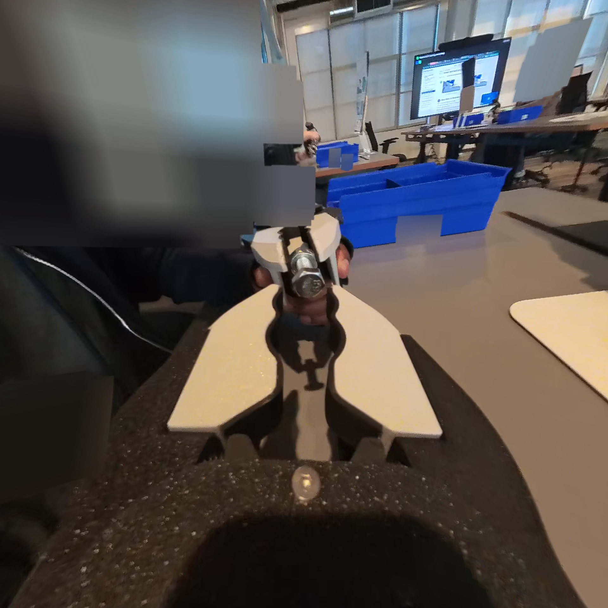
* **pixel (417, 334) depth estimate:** 11.0 inches
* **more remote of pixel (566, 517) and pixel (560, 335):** Pixel (560, 335)
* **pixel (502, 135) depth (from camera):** 92.0 inches
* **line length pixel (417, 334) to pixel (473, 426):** 9.0 inches
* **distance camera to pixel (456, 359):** 9.6 inches
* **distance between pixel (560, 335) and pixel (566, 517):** 6.6 inches
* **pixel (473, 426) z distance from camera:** 2.6 inches
